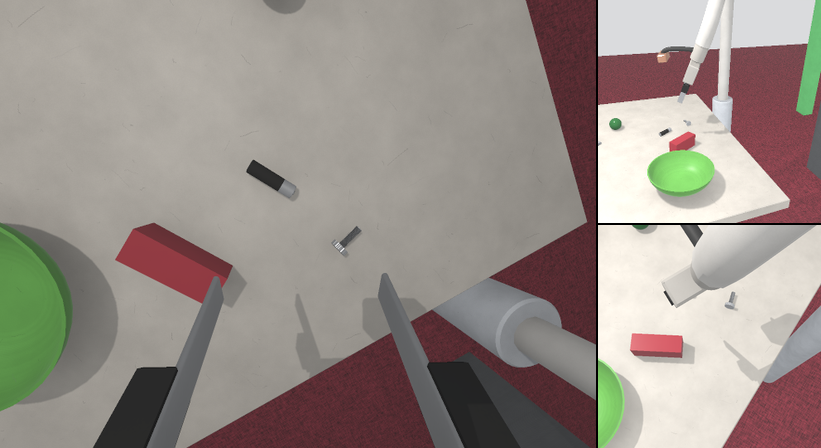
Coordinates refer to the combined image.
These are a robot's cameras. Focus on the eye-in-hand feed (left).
In the wrist camera view, aligning the jaws with the battery takes a move of 27 mm left and 9 mm up.
In the pointing direction, the distance still to close between the jaws and the block is 79 mm.
The gap from the gripper tips to the bolt is around 147 mm.
In this image, the block sits on the gripper's left.
To be level with the battery, the gripper must still advance 139 mm.
